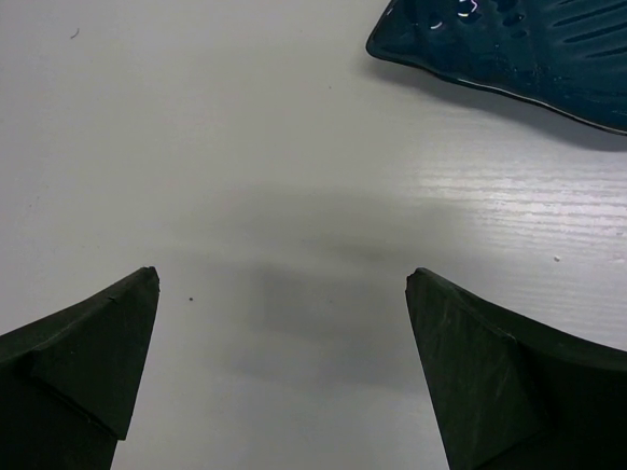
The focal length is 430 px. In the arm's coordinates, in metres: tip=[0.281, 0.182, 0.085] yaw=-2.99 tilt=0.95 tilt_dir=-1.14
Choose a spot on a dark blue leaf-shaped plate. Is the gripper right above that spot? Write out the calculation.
Dark blue leaf-shaped plate: pixel (519, 29)
Going straight down, the gripper lands at: (346, 261)
Gap right in the picture ≈ 0.090 m
Gap up in the picture ≈ 0.113 m
Picture right, in the arm's axes = (cos(yaw), sin(yaw)) = (cos(-2.99), sin(-2.99)) = (-0.989, -0.151)
Picture up, in the arm's axes = (-sin(yaw), cos(yaw)) = (0.151, -0.989)
Move = gap right · picture right + gap up · picture up = 0.090 · (-0.989, -0.151) + 0.113 · (0.151, -0.989) = (-0.072, -0.125) m
Goal = tip + move = (0.281, 0.182) + (-0.072, -0.125) = (0.209, 0.057) m
Distance to move = √((-0.072)² + (-0.125)²) = 0.144 m
Lined up (within 0.02 m)? 0.144 ≥ 0.02, so no
